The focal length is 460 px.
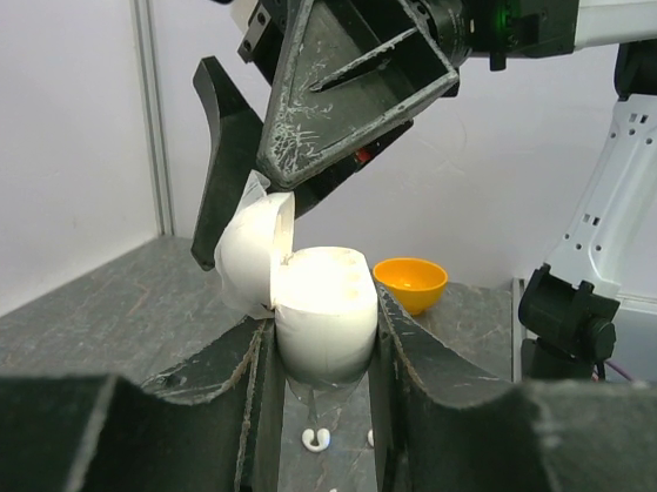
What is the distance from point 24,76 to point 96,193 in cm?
22.6

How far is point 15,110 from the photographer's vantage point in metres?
0.681

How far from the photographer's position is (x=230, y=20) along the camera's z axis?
82.0 centimetres

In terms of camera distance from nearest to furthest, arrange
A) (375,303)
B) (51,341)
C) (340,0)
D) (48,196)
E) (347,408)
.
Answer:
(375,303)
(340,0)
(347,408)
(51,341)
(48,196)

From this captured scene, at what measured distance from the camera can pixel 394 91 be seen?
0.170 meters

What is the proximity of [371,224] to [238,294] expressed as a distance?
2.500 feet

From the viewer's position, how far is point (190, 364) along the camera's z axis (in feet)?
0.282

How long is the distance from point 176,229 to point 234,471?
101.9 centimetres

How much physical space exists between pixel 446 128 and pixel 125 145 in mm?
604

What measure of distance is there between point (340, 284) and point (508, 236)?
74.5 cm

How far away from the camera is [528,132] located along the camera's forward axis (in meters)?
0.720

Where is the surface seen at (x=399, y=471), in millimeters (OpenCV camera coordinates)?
(11, 36, 74)

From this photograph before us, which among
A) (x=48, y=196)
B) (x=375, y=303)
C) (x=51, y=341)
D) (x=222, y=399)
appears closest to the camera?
(x=222, y=399)

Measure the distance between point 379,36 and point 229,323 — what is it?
0.550 m

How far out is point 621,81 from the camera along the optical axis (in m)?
0.430

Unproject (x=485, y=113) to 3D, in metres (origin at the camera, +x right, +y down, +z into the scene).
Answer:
(0.253, -0.214, 0.731)

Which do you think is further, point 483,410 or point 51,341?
point 51,341

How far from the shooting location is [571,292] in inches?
17.91

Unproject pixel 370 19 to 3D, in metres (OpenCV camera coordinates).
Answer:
(0.016, -0.087, 0.174)

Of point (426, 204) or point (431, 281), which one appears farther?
point (426, 204)

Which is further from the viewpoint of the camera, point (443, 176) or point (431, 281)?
point (443, 176)

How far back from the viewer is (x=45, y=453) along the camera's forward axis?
31 mm

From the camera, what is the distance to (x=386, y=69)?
0.172m
